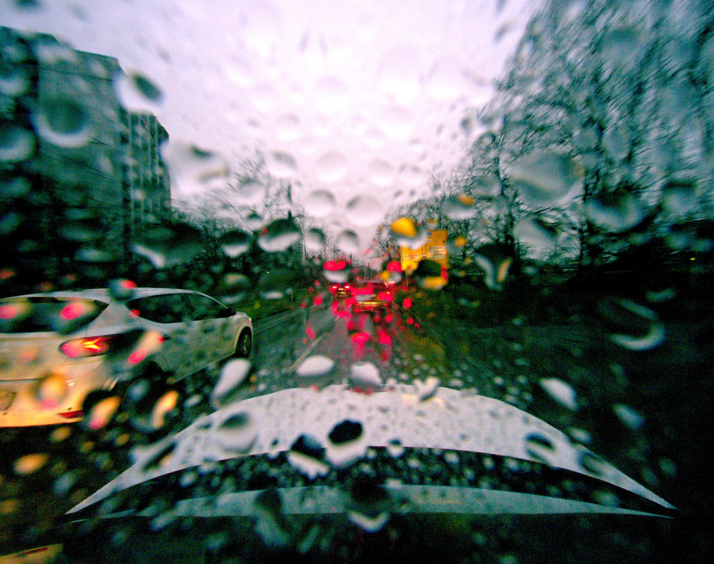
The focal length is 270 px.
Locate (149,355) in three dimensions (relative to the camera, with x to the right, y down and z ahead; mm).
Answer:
(-2405, 844, 3202)

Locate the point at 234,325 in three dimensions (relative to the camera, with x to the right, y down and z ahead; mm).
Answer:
(-2287, 803, 5123)

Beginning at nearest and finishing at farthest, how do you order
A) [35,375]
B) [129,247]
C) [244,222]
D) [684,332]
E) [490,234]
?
[35,375] → [684,332] → [244,222] → [490,234] → [129,247]

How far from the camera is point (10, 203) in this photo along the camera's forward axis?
890 inches

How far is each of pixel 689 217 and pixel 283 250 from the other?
145ft

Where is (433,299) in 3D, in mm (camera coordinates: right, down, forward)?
(5192, 1129, 18418)

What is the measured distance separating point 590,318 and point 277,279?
74.9m

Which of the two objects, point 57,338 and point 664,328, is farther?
point 664,328

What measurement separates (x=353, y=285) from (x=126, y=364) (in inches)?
360

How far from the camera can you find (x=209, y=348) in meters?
4.37

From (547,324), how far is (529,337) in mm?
2316

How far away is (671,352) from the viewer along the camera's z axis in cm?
468

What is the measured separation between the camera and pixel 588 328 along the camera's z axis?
6976mm

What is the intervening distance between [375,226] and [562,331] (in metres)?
15.5

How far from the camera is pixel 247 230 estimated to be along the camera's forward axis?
1384 centimetres

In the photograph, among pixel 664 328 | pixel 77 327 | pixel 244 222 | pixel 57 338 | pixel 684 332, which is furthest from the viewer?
pixel 244 222

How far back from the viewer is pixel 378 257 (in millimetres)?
21039

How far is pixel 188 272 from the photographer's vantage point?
45.1 m

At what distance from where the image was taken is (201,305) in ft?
14.3

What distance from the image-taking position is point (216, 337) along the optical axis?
4.56 m

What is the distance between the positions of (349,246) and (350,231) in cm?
116

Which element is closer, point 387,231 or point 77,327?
point 77,327

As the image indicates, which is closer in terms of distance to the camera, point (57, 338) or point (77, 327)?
point (57, 338)
